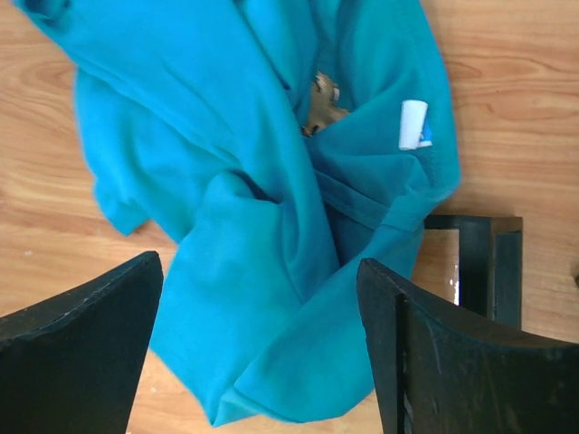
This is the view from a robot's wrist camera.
- Quick one: pixel (554, 26) or pixel (1, 18), which is farther out from the camera?
- pixel (1, 18)
